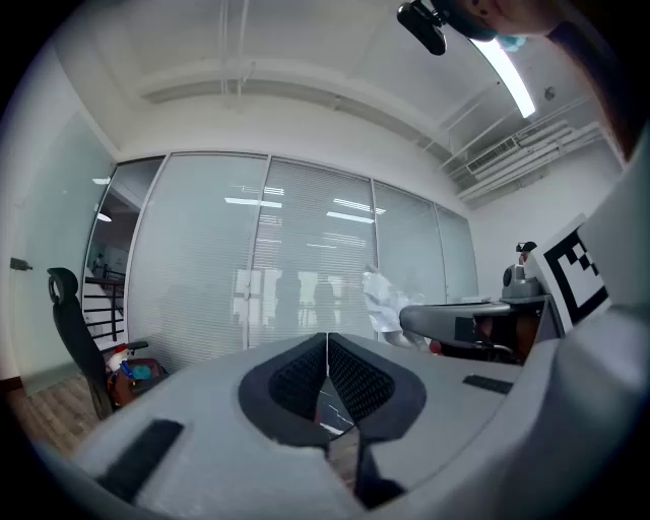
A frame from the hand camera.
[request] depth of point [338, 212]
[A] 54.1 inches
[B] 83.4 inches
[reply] [A]
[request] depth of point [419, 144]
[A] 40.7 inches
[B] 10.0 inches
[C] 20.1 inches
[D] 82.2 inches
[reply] [D]
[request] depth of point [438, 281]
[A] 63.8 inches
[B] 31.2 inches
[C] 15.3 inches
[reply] [A]
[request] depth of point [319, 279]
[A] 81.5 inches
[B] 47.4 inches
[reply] [B]
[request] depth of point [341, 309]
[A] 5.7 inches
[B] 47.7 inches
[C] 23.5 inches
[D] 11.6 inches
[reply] [B]
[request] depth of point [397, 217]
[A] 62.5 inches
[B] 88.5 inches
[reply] [A]
